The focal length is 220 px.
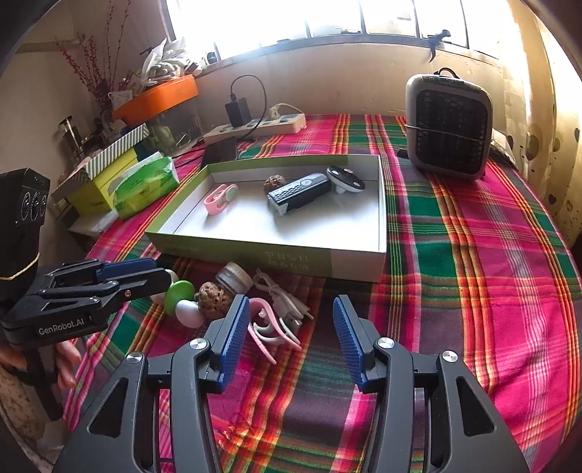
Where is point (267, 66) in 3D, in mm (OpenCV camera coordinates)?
(-60, -483, 464)

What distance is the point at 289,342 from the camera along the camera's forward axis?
13.1 cm

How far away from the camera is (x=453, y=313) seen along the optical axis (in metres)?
0.127

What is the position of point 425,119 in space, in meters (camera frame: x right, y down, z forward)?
(0.162, -0.149, 0.200)

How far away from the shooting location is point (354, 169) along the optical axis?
247 millimetres

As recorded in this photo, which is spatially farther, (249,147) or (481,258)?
(249,147)

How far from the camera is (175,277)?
0.631ft

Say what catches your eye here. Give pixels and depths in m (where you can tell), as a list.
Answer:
- white suction hook [346, 178]: 0.229 m
- grey shaver [298, 191]: 0.226 m
- small fan heater [449, 127]: 0.187 m
- white cable [283, 297]
- green-and-white suction knob [180, 295]: 0.165 m
- shallow cardboard box [357, 261]: 0.148 m

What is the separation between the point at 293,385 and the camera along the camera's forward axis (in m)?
0.122

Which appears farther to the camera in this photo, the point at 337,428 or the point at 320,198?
the point at 320,198

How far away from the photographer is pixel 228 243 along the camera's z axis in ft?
0.578

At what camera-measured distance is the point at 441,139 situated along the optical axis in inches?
8.01

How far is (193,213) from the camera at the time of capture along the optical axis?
0.920 ft

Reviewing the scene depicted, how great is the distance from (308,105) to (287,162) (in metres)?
0.379

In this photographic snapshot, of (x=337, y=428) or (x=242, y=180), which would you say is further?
(x=242, y=180)

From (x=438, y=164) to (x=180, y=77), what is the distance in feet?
2.117

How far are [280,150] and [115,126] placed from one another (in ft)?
1.877

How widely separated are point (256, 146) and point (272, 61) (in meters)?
0.303
